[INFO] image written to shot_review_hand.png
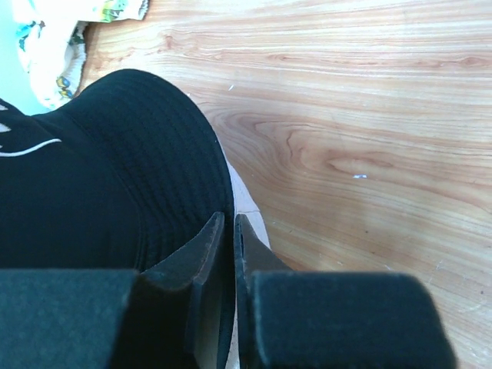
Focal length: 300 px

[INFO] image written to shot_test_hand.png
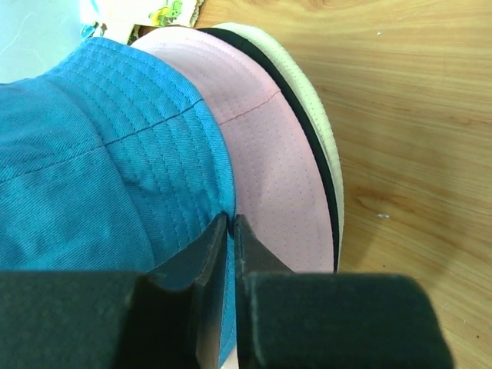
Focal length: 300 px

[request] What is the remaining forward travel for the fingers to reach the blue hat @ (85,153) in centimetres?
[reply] About 1.1 centimetres
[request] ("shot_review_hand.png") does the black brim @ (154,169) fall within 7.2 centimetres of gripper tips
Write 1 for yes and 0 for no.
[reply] 1
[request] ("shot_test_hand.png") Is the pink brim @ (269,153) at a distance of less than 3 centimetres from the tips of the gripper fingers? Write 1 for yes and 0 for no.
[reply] 0
